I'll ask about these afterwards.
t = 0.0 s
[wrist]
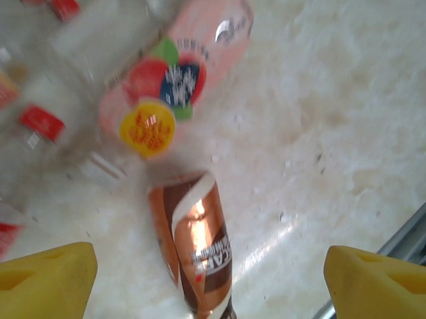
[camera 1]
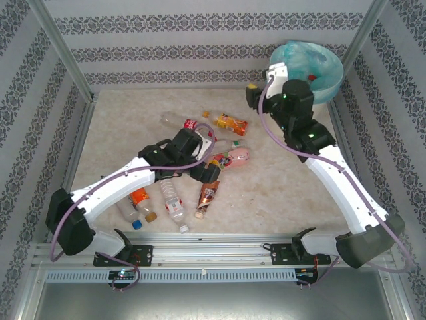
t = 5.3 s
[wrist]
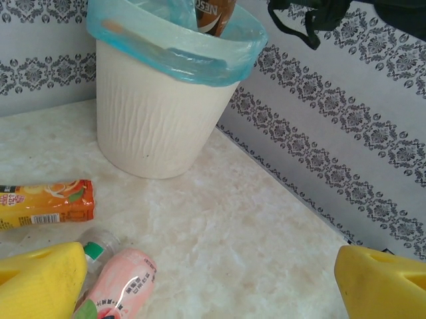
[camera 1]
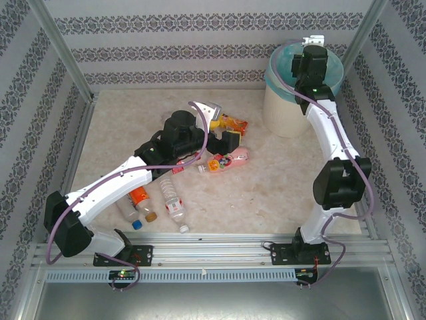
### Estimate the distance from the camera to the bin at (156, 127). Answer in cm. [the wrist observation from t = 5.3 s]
41.2

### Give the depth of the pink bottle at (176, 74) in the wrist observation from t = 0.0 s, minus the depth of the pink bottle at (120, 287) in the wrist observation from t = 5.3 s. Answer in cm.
-10.3

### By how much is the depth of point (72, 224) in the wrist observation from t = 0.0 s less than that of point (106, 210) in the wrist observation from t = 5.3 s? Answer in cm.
20.6

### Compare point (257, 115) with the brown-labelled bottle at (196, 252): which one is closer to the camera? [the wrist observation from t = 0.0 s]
brown-labelled bottle at (196, 252)

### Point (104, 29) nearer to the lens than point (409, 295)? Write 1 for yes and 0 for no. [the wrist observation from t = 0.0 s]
0

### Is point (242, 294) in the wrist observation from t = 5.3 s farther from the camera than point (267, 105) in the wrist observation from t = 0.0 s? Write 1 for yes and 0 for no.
1

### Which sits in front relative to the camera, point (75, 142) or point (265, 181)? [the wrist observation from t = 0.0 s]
point (75, 142)

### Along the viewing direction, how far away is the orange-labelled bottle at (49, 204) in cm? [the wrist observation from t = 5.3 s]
35.4

